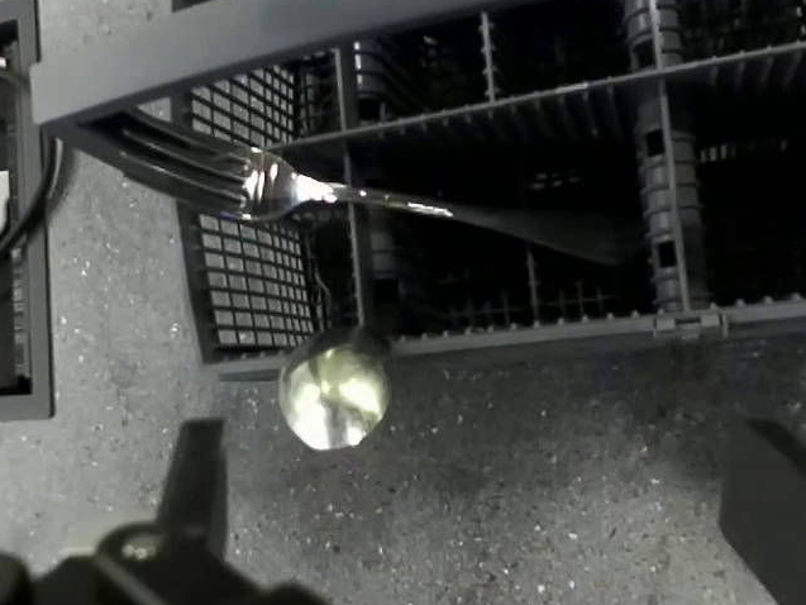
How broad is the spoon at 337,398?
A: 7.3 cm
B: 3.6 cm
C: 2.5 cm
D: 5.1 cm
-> B
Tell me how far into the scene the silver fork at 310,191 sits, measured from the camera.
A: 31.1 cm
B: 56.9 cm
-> A
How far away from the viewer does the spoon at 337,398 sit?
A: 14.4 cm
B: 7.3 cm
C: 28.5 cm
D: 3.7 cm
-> C
